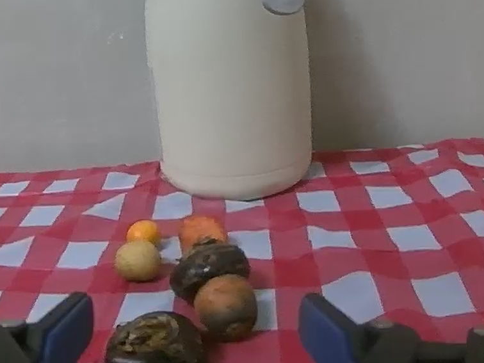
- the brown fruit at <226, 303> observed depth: 21.7 cm.
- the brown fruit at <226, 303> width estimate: 2.8 cm.
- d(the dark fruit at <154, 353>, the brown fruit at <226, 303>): 4.4 cm.
